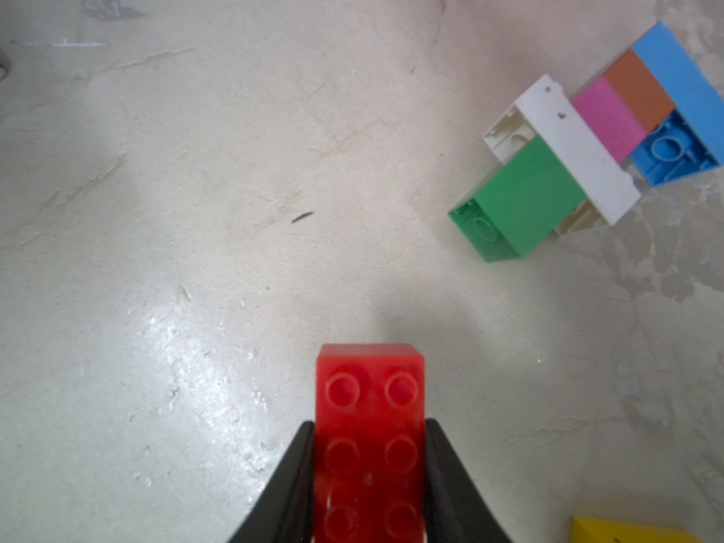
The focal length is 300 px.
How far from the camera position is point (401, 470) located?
0.277 ft

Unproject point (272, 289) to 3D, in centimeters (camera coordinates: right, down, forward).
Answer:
(-4.3, 0.8, 14.7)

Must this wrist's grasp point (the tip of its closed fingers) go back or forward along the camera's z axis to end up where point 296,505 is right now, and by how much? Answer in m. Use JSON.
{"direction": "back", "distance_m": 0.025}

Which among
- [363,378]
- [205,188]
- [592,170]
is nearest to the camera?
[363,378]

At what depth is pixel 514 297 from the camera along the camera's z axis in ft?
0.507

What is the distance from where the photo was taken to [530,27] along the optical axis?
161mm

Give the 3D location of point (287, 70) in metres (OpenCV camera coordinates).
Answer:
(-0.037, -0.093, 0.151)

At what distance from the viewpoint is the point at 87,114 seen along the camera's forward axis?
144mm

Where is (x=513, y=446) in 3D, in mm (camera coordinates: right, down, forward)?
(76, 82, 152)

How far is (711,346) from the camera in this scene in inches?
6.29

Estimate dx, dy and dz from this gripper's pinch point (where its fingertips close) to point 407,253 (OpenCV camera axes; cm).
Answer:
(1.9, -5.8, 5.7)

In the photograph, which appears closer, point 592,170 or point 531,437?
point 592,170

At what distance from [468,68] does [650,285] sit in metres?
0.145

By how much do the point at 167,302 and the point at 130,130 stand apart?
77 millimetres

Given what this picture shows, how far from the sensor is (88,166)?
0.471 ft

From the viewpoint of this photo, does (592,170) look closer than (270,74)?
Yes

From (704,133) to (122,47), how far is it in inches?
10.57

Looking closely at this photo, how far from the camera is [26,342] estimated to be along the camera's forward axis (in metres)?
0.139

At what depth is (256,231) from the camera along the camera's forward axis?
14.7cm

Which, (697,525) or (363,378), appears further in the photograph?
(697,525)

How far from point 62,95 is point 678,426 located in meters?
0.341

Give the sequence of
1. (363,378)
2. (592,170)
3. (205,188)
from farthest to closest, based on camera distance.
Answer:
(205,188)
(592,170)
(363,378)

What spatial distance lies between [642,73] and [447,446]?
0.547ft

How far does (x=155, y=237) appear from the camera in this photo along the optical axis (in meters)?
0.144

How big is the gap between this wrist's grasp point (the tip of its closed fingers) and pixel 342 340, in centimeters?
5.8

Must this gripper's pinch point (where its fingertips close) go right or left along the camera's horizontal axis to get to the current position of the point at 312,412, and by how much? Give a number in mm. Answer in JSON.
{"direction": "left", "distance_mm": 26}

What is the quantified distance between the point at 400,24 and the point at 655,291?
18.9 centimetres
